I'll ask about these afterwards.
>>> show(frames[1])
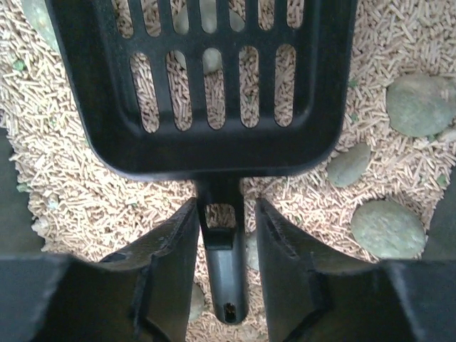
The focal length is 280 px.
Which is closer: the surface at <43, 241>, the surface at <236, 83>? the surface at <236, 83>
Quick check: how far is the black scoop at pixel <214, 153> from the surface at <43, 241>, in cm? 13.8 centimeters
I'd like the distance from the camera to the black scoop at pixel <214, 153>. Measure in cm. 12.2 centimeters
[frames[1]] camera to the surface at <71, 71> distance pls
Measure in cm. 10.1 centimeters
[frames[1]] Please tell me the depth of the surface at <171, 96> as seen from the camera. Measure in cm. 12.9 centimeters
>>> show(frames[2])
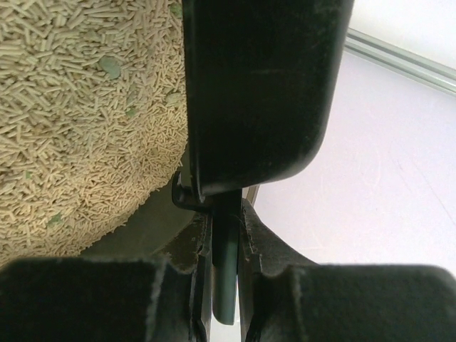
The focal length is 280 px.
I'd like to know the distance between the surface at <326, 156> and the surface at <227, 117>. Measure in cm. 50.1 centimeters
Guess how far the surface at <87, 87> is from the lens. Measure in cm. 12.9 centimeters
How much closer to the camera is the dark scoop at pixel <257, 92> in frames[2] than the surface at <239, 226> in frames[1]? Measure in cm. 5.9 centimeters
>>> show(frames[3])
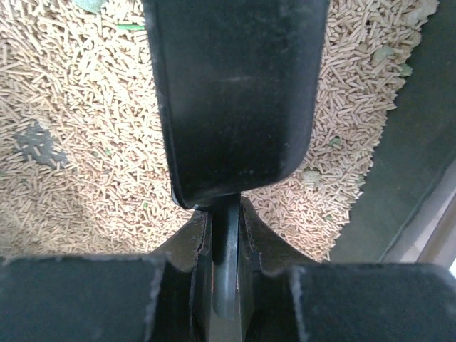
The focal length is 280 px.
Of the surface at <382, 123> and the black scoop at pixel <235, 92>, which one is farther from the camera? the surface at <382, 123>
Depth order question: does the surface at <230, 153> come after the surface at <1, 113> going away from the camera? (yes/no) no
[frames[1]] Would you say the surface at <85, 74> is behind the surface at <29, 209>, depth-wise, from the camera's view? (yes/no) no
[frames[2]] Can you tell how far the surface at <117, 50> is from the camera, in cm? 12.7 centimeters
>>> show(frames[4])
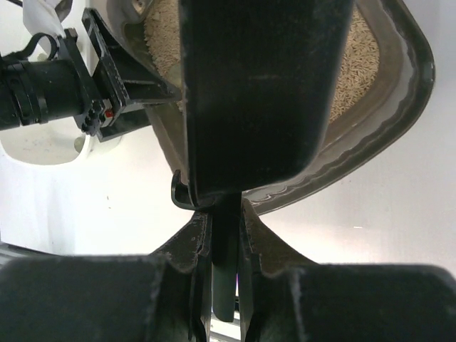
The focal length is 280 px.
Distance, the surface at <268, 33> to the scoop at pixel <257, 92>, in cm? 1.5 centimeters
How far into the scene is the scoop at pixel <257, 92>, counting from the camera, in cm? 7.5 centimeters
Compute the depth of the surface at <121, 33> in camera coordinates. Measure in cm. 34.2 centimeters
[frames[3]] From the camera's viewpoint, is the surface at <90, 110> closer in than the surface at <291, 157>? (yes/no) no
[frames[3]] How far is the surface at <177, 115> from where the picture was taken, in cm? 6.9 centimeters
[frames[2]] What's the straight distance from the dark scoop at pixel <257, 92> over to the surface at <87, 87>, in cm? 9.3 centimeters
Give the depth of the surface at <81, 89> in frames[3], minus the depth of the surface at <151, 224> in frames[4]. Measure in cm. -32.1 centimeters
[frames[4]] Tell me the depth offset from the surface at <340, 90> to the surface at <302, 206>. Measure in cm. 5.1 centimeters
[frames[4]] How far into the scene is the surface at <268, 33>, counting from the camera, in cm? 6.7 centimeters
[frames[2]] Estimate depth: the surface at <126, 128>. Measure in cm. 16.5 centimeters
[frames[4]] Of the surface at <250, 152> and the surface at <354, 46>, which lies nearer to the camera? the surface at <250, 152>
